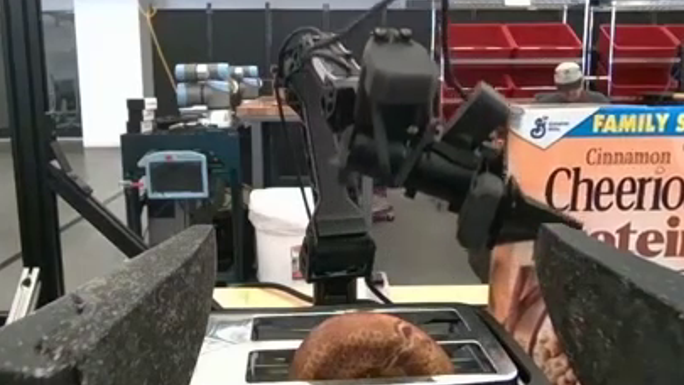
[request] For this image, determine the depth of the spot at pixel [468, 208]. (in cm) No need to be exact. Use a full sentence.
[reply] The spot at pixel [468, 208] lies at roughly 43 cm from the camera.
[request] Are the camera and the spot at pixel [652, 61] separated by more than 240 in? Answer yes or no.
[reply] no
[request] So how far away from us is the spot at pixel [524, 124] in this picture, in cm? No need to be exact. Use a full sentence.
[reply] The spot at pixel [524, 124] sits 47 cm from the camera.
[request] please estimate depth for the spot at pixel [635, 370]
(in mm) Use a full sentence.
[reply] Along the camera's viewing axis, the spot at pixel [635, 370] is 81 mm out.
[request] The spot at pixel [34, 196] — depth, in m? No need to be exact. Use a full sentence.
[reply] The range from the camera to the spot at pixel [34, 196] is 0.61 m.
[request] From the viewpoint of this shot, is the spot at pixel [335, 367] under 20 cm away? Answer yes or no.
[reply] no
